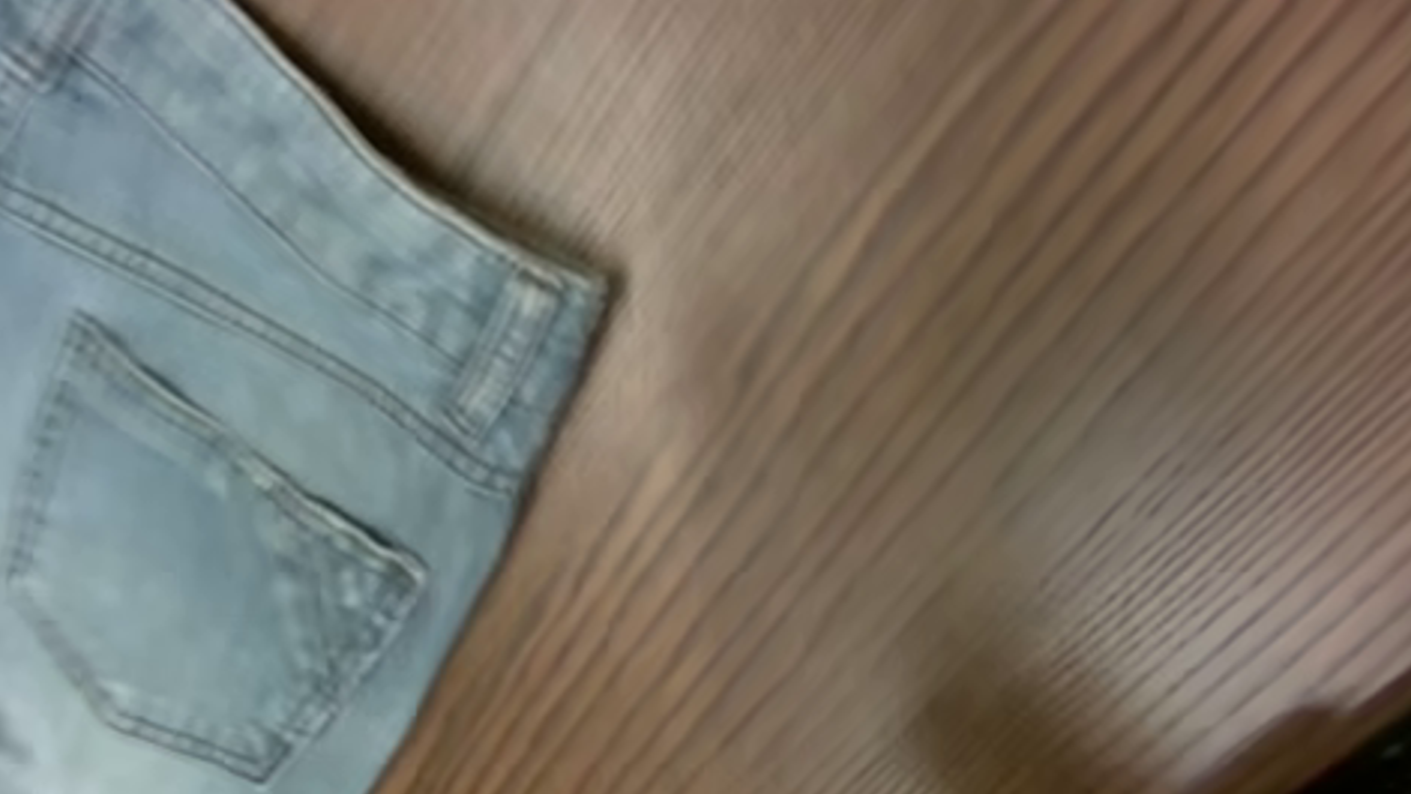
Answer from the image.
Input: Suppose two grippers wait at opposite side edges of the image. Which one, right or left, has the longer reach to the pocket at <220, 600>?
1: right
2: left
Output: 1
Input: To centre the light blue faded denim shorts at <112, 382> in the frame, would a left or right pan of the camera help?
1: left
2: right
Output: 1
